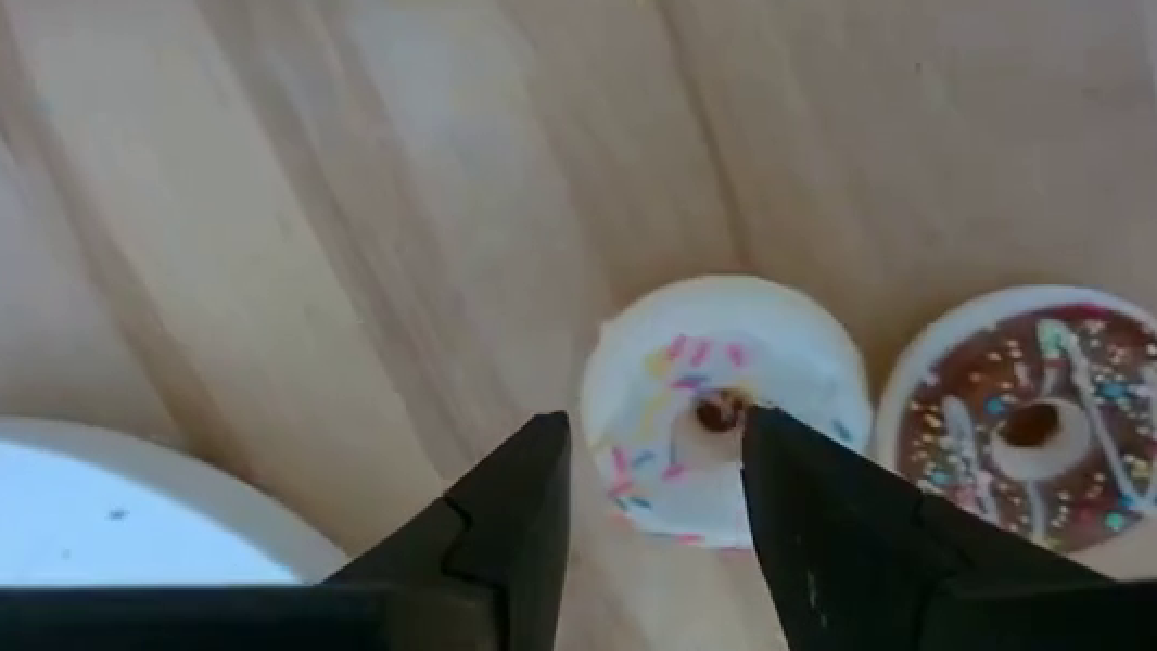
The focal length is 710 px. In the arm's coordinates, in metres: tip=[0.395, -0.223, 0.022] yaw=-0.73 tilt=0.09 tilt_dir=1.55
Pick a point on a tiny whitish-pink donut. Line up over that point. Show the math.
Tiny whitish-pink donut: at (721, 411)
Where the gripper would land: (649, 412)
Error right in the image ≈ 0.013 m
Error up in the image ≈ -0.001 m
Image right, in the arm's axes = (cos(yaw), sin(yaw)) = (cos(-0.73), sin(-0.73)) = (0.745, -0.667)
Image up, in the arm's axes = (-sin(yaw), cos(yaw)) = (0.667, 0.745)
Move = error right * image right + error up * image up = 0.013 * (0.745, -0.667) + (-0.001) * (0.667, 0.745) = (0.009, -0.009) m
Target = tip + move = (0.395, -0.223) + (0.009, -0.009) = (0.404, -0.232) m
Length of the move = sqrt(0.009^2 + (-0.009)^2) = 0.013 m
Lined up already (within 0.02 m)? 0.013 < 0.02, so yes
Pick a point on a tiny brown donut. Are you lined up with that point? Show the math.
Tiny brown donut: at (1040, 422)
Where the gripper would land: (649, 412)
Error right in the image ≈ 0.065 m
Error up in the image ≈ -0.002 m
Image right, in the arm's axes = (cos(yaw), sin(yaw)) = (cos(-0.73), sin(-0.73)) = (0.745, -0.667)
Image up, in the arm's axes = (-sin(yaw), cos(yaw)) = (0.667, 0.745)
Move = error right * image right + error up * image up = 0.065 * (0.745, -0.667) + (-0.002) * (0.667, 0.745) = (0.047, -0.045) m
Target = tip + move = (0.395, -0.223) + (0.047, -0.045) = (0.442, -0.268) m
Length of the move = sqrt(0.047^2 + (-0.045)^2) = 0.065 m
Lined up (within 0.02 m)? 0.065 >= 0.02, so no
